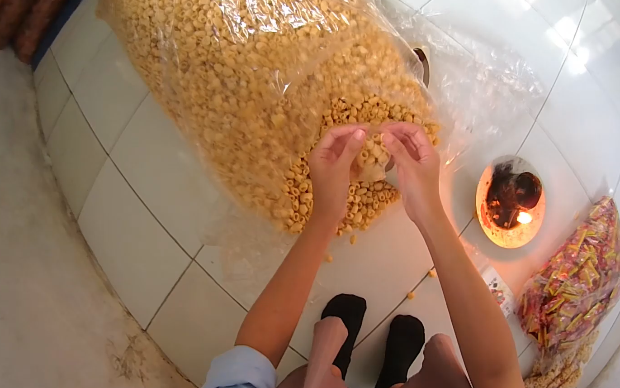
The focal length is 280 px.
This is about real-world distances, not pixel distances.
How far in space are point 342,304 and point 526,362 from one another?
561 mm

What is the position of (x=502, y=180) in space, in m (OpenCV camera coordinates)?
(0.416, -0.037, 0.498)

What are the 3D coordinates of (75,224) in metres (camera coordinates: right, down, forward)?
(-0.714, 0.076, 0.611)

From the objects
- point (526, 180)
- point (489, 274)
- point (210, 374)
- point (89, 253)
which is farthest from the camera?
point (89, 253)

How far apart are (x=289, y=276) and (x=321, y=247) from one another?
52 mm

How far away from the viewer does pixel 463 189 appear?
505 millimetres

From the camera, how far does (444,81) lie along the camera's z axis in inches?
18.55

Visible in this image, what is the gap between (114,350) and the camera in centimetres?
46.3

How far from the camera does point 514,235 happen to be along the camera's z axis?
47.9 cm

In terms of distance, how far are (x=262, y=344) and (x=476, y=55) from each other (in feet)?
2.342

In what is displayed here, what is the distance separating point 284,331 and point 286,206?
0.741ft

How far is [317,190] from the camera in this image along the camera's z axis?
0.333 meters

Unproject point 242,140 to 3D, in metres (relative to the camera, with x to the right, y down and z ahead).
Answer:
(-0.114, -0.091, 0.454)

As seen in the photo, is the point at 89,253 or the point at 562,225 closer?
the point at 562,225

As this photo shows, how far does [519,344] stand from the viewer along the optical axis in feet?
1.569

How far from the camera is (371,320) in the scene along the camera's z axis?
52.0 centimetres

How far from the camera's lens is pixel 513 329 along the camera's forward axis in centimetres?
47.7

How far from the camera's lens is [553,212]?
0.498m

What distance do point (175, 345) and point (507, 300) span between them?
2.665 feet

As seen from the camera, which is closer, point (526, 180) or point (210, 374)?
point (210, 374)

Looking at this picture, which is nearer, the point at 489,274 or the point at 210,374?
the point at 210,374

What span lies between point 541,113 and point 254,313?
30.00 inches

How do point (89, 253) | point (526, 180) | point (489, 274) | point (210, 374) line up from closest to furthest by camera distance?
point (210, 374) → point (526, 180) → point (489, 274) → point (89, 253)
